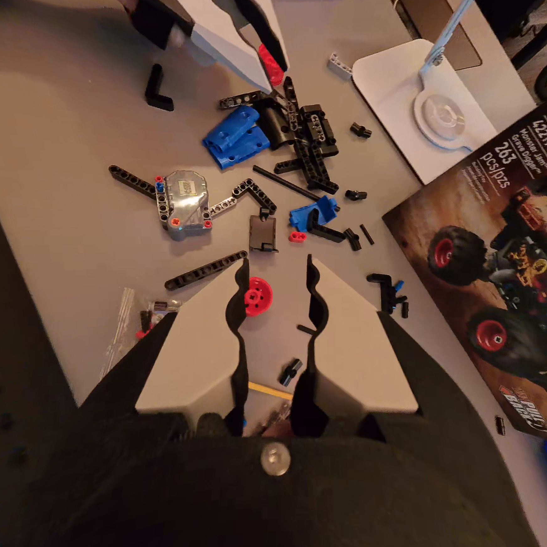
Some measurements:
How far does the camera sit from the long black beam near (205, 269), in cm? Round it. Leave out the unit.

21

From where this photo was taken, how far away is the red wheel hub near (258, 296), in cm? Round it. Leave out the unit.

21

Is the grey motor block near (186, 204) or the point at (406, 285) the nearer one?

grey motor block near (186, 204)

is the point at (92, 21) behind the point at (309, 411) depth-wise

yep

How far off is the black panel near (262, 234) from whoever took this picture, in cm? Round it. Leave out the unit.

23

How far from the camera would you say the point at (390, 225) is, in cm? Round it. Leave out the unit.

27

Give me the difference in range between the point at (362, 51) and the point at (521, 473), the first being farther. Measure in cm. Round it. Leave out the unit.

9

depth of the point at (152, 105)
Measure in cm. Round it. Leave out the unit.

24

